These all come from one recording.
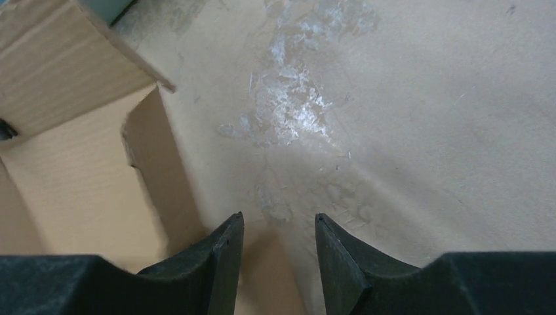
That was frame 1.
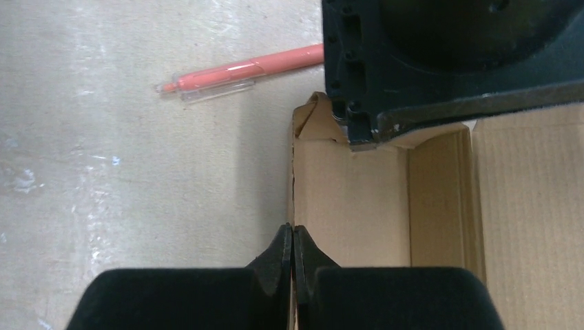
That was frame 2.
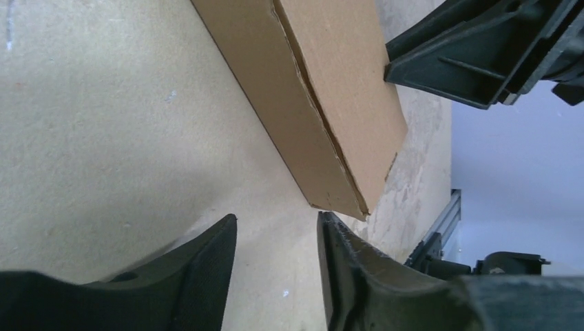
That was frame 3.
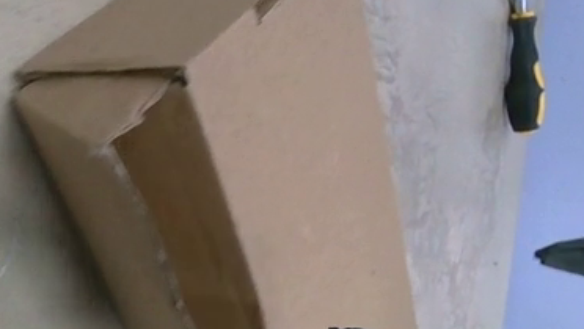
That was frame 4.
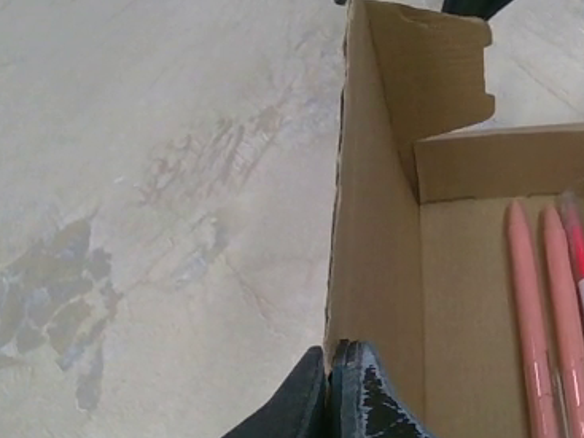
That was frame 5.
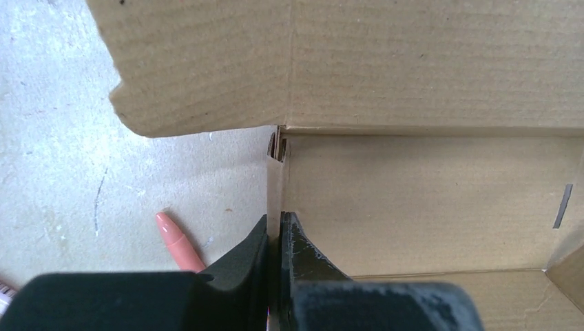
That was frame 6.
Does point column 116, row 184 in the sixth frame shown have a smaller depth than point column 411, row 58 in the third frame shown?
Yes.
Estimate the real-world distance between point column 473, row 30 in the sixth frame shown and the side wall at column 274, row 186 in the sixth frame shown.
~0.092 m.
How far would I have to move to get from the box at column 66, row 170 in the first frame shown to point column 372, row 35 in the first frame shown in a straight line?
~0.226 m.
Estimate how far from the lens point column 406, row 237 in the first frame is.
~0.179 m.
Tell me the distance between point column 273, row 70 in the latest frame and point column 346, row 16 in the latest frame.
~0.027 m.
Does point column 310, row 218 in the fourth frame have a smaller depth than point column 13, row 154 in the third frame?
No.
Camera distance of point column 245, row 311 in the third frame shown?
~0.184 m.
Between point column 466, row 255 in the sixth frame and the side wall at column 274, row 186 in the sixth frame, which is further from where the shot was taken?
Point column 466, row 255 in the sixth frame.
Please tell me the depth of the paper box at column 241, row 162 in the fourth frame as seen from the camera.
~0.156 m.
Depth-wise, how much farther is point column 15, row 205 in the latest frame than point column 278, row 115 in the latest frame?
~0.039 m.
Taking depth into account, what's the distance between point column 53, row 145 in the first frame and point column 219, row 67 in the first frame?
~0.172 m.
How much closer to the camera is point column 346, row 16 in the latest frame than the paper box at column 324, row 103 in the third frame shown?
0.060 m.
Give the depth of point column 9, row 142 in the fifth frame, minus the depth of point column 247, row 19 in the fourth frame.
0.307 m.
